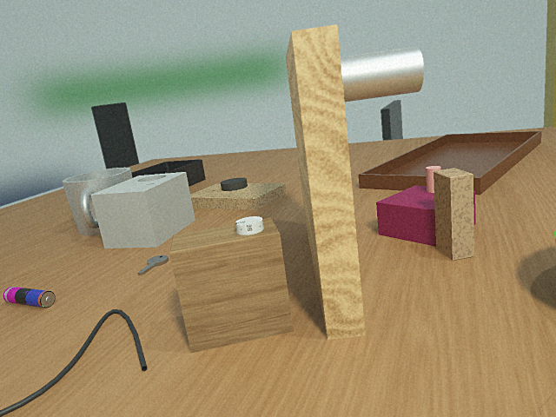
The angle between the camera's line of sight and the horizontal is 16 degrees.
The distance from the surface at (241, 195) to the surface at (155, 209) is 6 inches.
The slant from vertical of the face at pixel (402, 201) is 89 degrees.
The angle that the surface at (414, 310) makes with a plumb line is 90 degrees.
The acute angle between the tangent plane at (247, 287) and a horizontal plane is 90 degrees.
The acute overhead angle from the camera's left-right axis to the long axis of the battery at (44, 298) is 25 degrees.
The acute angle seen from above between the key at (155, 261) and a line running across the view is 62 degrees.
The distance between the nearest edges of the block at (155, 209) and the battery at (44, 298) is 5 inches.
